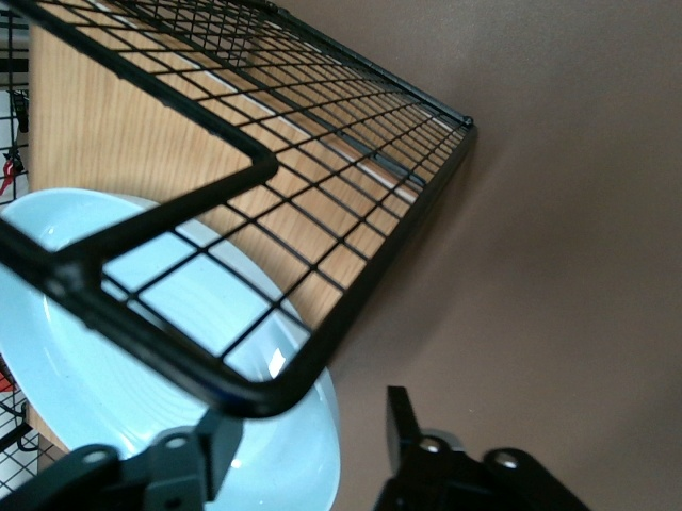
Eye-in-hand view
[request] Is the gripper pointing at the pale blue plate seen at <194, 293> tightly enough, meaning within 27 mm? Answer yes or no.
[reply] no
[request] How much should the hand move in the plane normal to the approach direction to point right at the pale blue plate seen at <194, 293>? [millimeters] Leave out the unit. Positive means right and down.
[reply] [-49, -45]
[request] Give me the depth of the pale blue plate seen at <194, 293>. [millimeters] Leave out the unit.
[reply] 164
